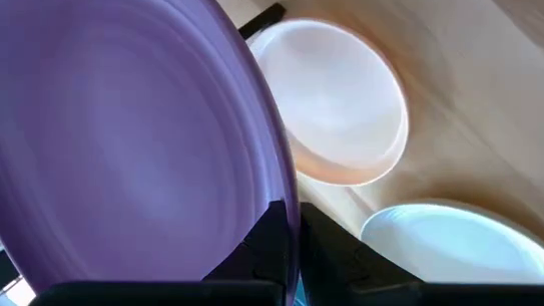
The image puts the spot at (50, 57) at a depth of 14.9 cm.
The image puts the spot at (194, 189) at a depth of 14.1 cm.
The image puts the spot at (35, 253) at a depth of 17.6 cm.
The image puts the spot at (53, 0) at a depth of 13.3 cm.
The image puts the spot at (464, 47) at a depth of 23.7 cm.
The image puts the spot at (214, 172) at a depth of 13.3 cm.
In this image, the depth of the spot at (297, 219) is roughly 9.0 cm.
